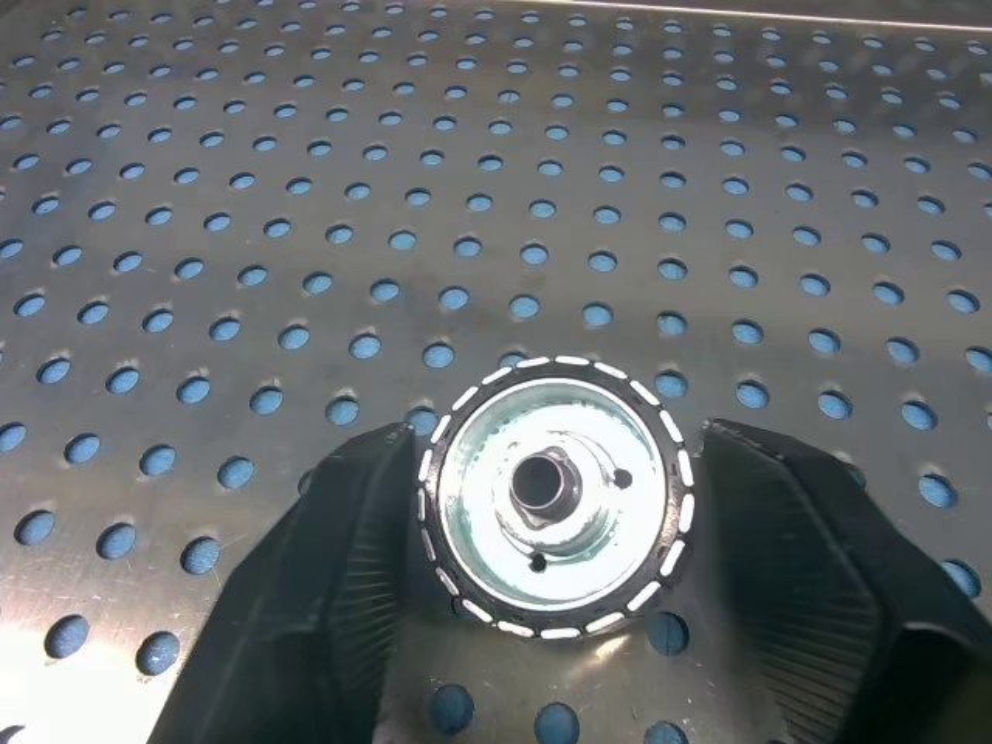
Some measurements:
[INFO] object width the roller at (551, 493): 1.7 inches.
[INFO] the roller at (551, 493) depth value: 3.6 inches.
